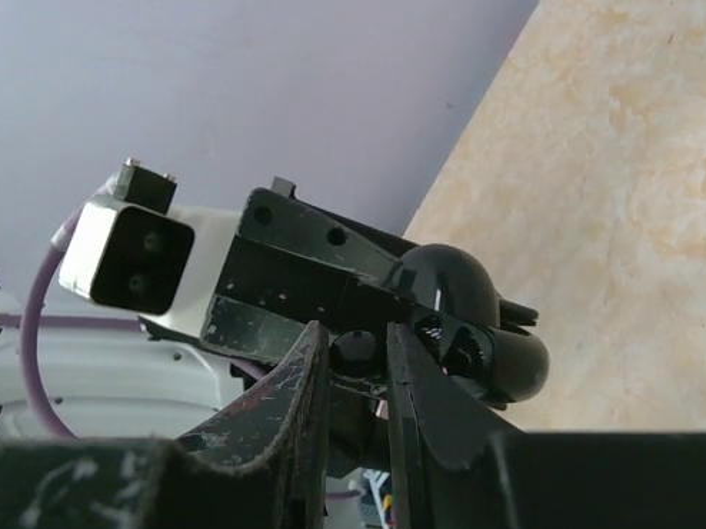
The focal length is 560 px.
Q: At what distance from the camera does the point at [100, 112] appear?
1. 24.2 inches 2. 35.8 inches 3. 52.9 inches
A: 1.
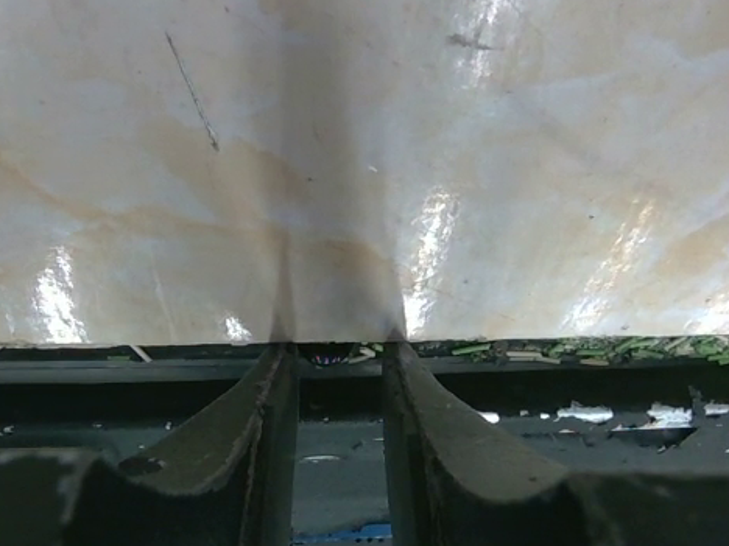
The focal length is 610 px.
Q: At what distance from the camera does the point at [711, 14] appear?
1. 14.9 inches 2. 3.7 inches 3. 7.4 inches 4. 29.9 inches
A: 2.
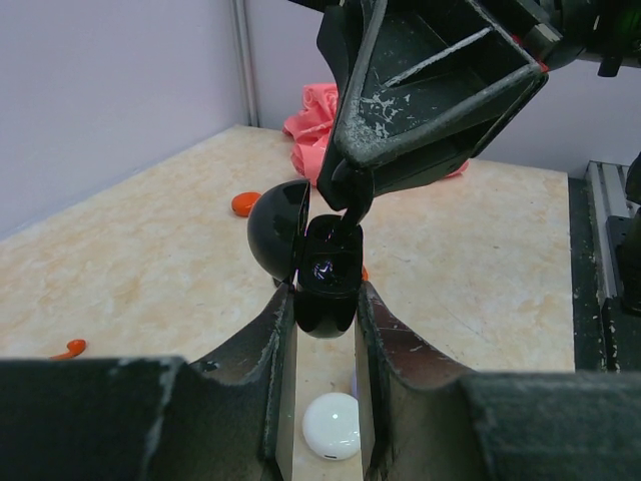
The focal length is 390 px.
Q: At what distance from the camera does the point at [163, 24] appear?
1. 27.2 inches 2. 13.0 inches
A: 1.
